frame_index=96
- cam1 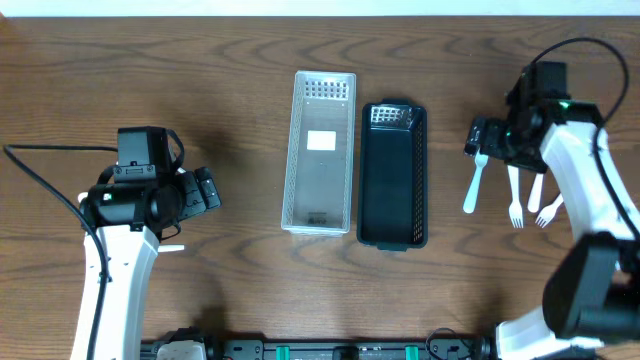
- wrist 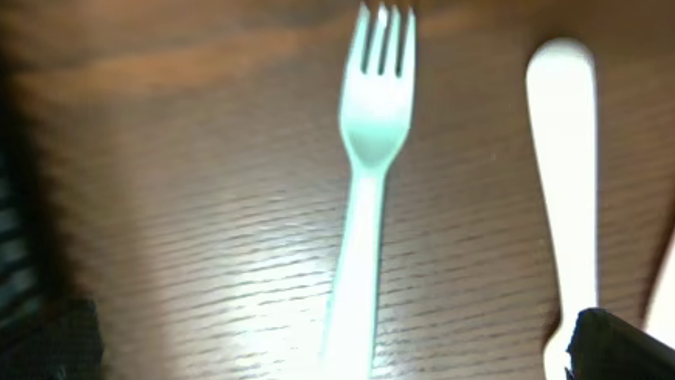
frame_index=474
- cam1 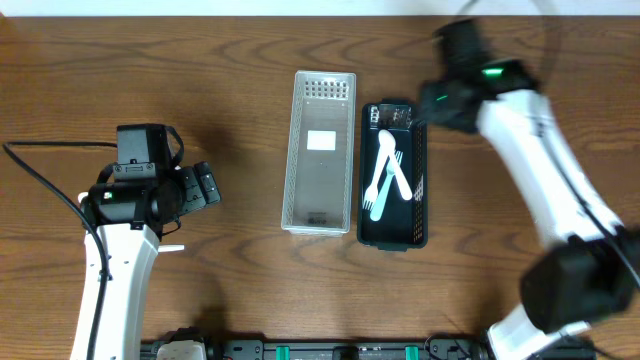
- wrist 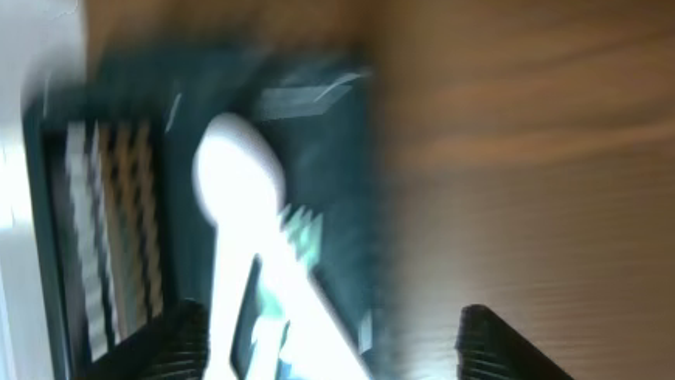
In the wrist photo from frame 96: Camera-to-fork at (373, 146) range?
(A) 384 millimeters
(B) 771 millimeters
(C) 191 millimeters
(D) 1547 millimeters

C

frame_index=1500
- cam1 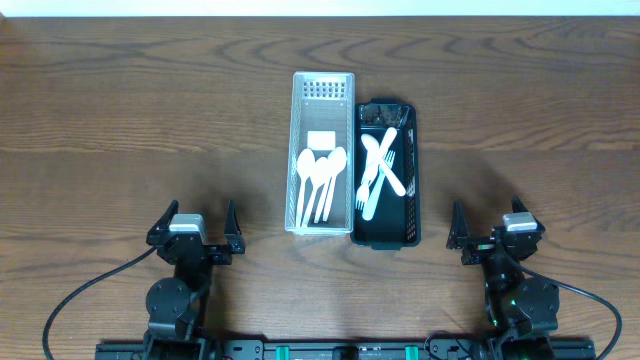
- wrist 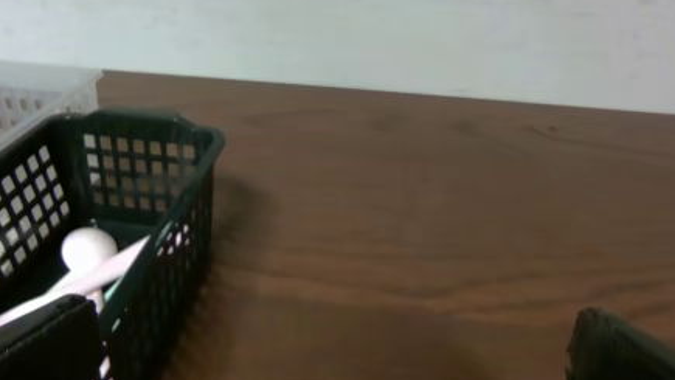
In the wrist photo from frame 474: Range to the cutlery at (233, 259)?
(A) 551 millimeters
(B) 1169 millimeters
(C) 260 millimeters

C

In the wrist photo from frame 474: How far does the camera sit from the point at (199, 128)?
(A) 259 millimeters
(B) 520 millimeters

A

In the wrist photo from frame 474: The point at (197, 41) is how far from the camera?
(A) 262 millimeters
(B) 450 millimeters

A

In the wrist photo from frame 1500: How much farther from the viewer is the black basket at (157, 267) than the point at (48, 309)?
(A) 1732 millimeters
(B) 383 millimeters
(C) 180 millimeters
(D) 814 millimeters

C

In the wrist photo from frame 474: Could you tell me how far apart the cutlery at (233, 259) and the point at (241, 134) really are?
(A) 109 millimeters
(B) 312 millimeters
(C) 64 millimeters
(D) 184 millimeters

C

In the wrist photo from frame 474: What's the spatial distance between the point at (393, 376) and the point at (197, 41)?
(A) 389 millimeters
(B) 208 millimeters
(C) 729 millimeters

B

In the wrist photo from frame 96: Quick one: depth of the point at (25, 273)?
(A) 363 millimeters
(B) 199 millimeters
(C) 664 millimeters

B

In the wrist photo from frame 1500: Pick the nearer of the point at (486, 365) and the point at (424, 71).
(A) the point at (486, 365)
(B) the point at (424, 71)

A

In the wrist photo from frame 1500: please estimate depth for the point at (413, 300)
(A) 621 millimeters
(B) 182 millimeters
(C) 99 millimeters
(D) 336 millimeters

D

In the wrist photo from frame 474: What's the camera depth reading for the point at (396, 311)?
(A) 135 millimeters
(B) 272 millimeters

B

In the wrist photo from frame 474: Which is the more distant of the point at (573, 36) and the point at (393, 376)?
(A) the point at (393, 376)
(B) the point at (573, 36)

A

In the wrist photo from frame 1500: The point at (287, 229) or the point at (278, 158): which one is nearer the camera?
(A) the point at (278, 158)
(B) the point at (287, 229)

B

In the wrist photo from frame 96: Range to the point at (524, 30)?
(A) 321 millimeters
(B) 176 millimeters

B

